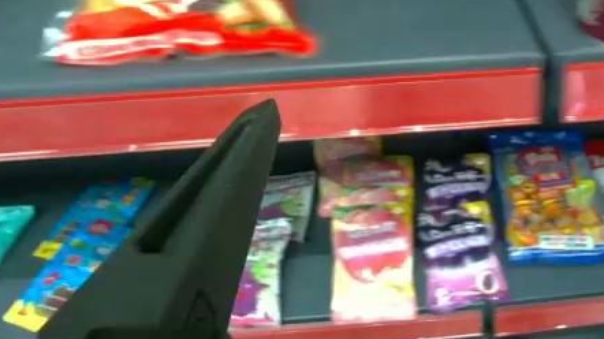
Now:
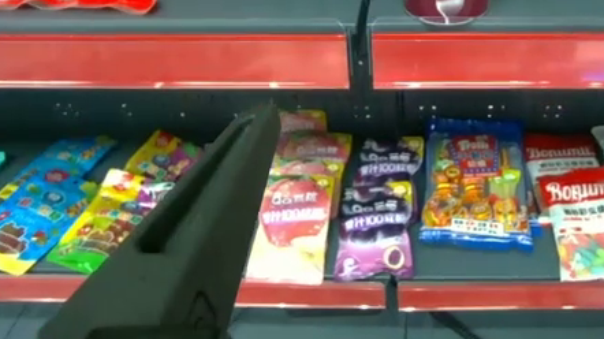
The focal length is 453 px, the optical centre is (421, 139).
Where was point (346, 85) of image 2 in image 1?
[538, 119]
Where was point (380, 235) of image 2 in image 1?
[468, 260]
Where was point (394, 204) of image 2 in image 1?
[472, 225]
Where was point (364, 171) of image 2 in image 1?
[433, 193]
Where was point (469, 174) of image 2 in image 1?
[545, 188]
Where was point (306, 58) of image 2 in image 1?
[493, 94]
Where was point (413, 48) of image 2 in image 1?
out of view
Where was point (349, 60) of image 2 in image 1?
[541, 94]
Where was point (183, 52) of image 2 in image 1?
[359, 97]
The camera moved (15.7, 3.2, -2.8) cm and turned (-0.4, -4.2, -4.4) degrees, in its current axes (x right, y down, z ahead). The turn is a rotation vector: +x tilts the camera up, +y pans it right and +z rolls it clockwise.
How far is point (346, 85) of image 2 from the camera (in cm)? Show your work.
Match in image 1: (538, 119)
Lens distortion: small
Corrected for the turn = (538, 119) rotated by (0.4, 4.2, 4.4) degrees = (576, 126)
Disparity in x = 576 − 346 = 230 px
Pixels from centre = 576 − 421 = 155 px
Depth = (focal length × move right − pixels from centre × move ahead) / disparity = (453 × 15.7 − 155 × (-2.8)) / 230 = (7112.1 − (-434)) / 230 = 7546.1 / 230 = 32.8 cm
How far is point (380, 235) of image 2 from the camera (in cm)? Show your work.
Match in image 1: (468, 260)
Lens distortion: small
Corrected for the turn = (468, 260) rotated by (0.4, 4.2, 4.4) degrees = (492, 262)
Disparity in x = 492 − 380 = 112 px
Pixels from centre = 492 − 421 = 71 px
Depth = (focal length × move right − pixels from centre × move ahead) / disparity = (453 × 15.7 − 71 × (-2.8)) / 112 = (7112.1 − (-198.8)) / 112 = 7310.9 / 112 = 65.3 cm
